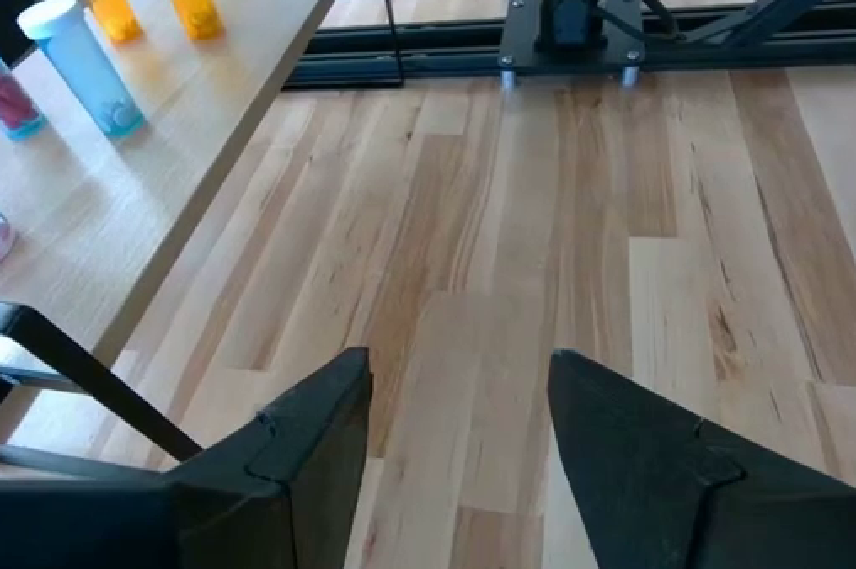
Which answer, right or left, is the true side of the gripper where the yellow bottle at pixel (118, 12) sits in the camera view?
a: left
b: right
a

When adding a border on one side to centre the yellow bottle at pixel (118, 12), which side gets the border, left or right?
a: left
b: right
a

